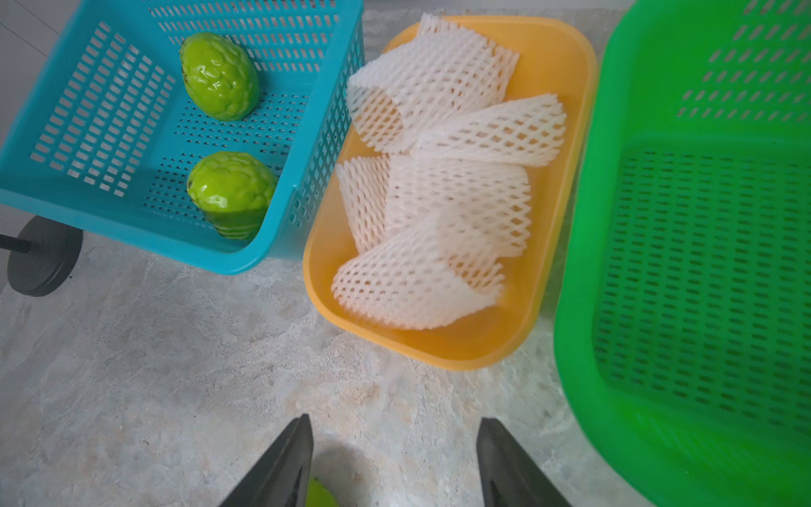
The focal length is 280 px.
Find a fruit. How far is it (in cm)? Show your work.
Location: (221, 78)
Endpoints: (188, 92), (249, 58)
Apparent span = √((249 - 188)² + (92 - 58)²) = 70 px
Actual span ≈ 7.3 cm
Depth = focal length × actual span / apparent span = 280 × 7.3 / 70 = 29.2 cm
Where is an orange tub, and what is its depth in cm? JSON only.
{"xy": [556, 67], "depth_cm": 21.4}
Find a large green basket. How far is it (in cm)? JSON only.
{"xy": [682, 328], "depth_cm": 19.5}
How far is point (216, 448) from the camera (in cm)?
27.0
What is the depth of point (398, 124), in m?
0.192
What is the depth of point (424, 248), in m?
0.167
